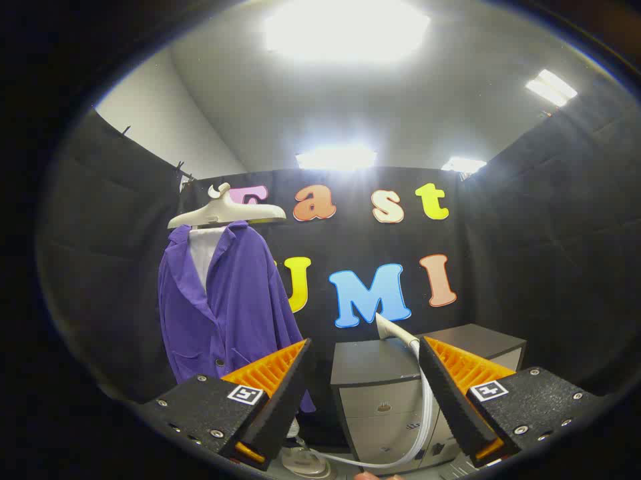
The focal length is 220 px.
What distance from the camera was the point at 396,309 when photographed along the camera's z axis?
905mm

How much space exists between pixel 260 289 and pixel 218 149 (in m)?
2.759

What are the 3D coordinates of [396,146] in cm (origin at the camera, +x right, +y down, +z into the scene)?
(104.6, -160.0, 279.7)

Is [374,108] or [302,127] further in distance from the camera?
[302,127]

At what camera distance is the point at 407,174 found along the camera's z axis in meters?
1.224

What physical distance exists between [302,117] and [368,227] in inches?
83.29

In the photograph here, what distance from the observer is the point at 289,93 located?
1.866m

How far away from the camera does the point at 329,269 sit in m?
1.012

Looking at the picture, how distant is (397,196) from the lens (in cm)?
115.8

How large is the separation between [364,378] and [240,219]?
0.543 m

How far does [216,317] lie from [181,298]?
4.21 inches

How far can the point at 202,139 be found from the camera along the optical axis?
2.010m

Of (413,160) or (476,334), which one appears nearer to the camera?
(476,334)

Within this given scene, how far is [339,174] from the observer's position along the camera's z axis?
123.9cm

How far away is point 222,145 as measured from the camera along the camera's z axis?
2526mm

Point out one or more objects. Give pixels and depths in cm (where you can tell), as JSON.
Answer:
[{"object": "purple jacket", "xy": [224, 306], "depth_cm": 45.9}, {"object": "pale plastic hanger", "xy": [224, 210]}, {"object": "grey cabinet", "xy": [374, 393], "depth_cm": 35.3}, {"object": "white steamer hose", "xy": [423, 413]}]

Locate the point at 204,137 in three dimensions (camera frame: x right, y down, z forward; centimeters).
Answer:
(-144.8, -137.6, 205.0)

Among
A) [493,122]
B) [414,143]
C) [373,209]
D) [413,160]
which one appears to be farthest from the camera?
[413,160]
